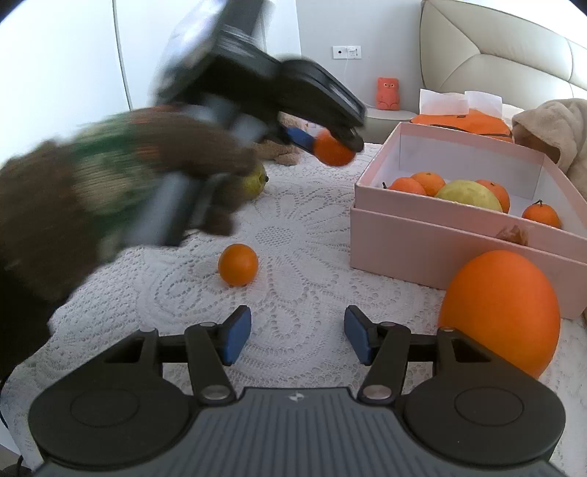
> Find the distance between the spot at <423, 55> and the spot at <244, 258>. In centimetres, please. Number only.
144.8
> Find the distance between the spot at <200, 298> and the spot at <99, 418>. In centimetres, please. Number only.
15.0
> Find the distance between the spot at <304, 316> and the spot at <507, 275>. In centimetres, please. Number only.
11.9
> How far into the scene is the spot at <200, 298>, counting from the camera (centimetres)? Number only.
18.6
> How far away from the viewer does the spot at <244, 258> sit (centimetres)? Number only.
18.3
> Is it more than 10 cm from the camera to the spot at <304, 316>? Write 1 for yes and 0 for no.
1
